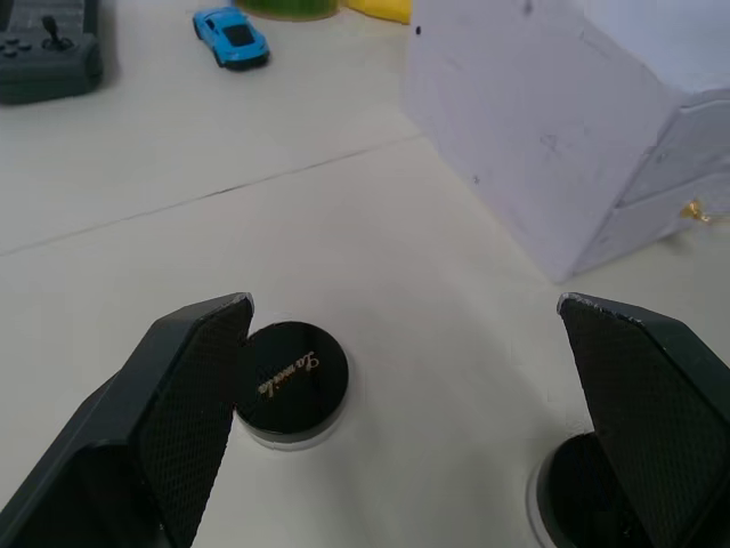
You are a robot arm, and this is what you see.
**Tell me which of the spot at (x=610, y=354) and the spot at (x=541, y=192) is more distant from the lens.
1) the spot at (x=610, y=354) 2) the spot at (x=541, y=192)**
2)

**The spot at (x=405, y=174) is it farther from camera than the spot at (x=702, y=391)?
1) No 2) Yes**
2)

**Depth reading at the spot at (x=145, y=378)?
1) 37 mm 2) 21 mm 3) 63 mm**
3)

